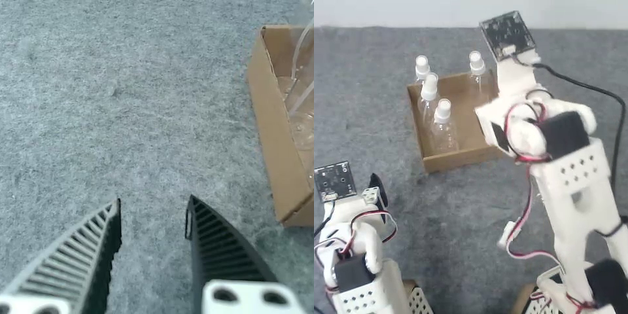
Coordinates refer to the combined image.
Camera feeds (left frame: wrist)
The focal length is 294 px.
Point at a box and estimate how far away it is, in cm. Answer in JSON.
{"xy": [274, 144], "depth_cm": 21.2}
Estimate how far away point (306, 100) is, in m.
0.267
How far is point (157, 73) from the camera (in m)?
0.291
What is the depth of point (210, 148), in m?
0.243
